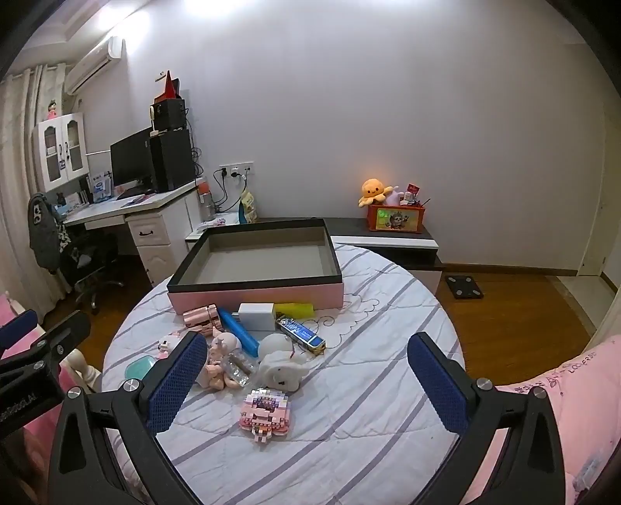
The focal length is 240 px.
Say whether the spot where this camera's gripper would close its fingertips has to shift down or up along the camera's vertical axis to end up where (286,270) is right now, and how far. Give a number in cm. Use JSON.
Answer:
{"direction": "up", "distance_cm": 2.9}

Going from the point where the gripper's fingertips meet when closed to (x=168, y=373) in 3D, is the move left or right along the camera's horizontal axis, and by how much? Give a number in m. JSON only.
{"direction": "left", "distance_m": 0.053}

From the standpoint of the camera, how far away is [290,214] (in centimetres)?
157.1

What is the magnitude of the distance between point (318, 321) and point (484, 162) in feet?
5.413

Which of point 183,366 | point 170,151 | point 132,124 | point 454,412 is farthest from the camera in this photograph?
point 132,124

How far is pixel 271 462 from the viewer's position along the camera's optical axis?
172mm

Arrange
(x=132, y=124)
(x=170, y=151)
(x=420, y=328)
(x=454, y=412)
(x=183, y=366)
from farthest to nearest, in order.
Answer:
1. (x=132, y=124)
2. (x=170, y=151)
3. (x=420, y=328)
4. (x=183, y=366)
5. (x=454, y=412)

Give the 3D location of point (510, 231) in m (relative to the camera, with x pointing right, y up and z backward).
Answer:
(1.623, 0.274, -1.366)

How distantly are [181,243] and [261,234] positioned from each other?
98.8cm

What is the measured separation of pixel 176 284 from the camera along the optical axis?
33.7cm

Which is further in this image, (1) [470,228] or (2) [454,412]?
(1) [470,228]

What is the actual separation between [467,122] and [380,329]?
156.1 centimetres

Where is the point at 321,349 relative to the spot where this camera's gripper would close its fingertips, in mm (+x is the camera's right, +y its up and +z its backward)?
(20, -71, -168)

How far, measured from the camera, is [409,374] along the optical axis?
24.8 cm

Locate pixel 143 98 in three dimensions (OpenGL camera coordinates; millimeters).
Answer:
(-1246, 1286, -1167)

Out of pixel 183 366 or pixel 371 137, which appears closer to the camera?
pixel 183 366

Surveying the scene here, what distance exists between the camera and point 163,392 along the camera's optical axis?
65mm

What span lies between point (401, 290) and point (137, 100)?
7.011ft

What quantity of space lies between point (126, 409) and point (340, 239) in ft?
4.083

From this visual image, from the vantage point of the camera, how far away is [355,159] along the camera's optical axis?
4.383 feet

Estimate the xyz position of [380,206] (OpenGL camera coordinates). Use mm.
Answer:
(415, 331, -1253)

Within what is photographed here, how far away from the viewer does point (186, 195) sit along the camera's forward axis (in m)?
1.302

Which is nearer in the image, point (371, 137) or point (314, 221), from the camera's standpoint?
point (314, 221)

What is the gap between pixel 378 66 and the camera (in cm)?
99.6

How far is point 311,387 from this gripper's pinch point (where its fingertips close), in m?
0.159

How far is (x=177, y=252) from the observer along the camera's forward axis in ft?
4.109

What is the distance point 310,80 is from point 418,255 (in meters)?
1.201
